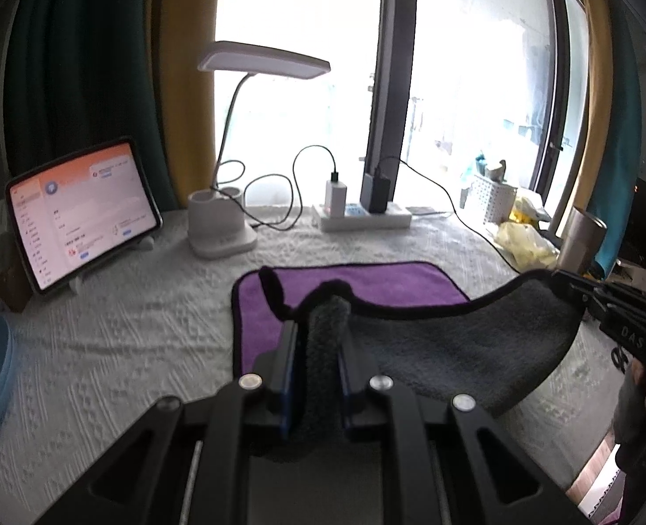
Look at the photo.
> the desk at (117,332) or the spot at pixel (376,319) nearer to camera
The spot at pixel (376,319) sits closer.
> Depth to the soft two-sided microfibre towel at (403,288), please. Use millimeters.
Maybe 349 mm.
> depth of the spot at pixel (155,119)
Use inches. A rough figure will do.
14 in, roughly.
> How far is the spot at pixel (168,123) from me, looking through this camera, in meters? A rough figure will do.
I'd say 0.36 m.
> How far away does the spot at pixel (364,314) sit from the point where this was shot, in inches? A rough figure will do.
6 in, roughly.
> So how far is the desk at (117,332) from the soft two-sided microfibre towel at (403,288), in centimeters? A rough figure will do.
Approximately 36 cm.
